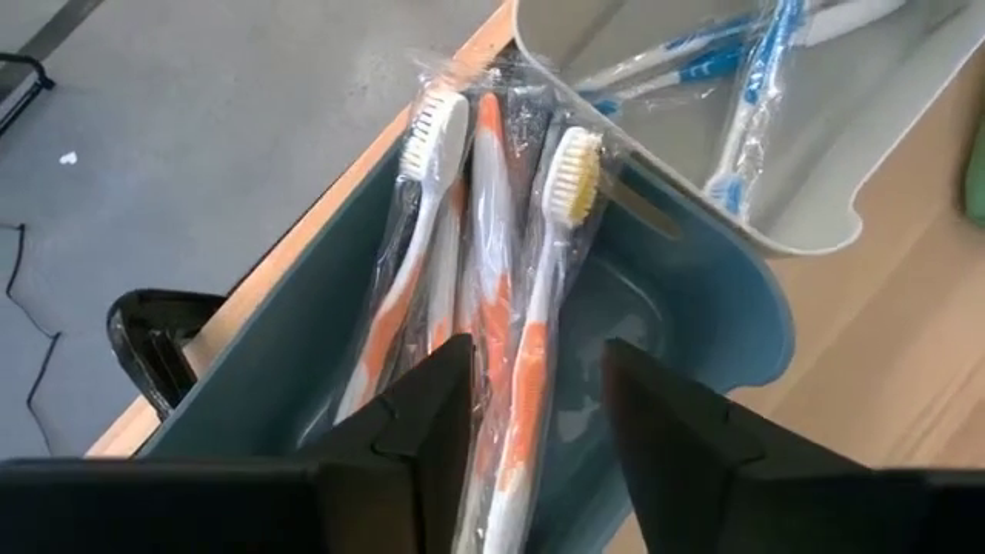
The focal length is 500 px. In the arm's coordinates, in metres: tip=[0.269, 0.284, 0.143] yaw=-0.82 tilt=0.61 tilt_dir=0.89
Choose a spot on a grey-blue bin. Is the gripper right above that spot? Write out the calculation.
Grey-blue bin: at (701, 347)
Where the gripper would land: (543, 383)
Gap right in the image: about 0.062 m
Gap up in the image: about 0.016 m
Image right, in the arm's axes = (cos(yaw), sin(yaw)) = (cos(-0.82), sin(-0.82)) = (0.682, -0.731)
Image up, in the arm's axes = (-sin(yaw), cos(yaw)) = (0.731, 0.682)
Move = gap right * image right + gap up * image up = 0.062 * (0.682, -0.731) + 0.016 * (0.731, 0.682) = (0.054, -0.034) m
Target = tip + move = (0.269, 0.284) + (0.054, -0.034) = (0.323, 0.250) m
Length of the move = sqrt(0.054^2 + (-0.034)^2) = 0.064 m
Lined up (within 0.02 m)? 0.064 >= 0.02, so no
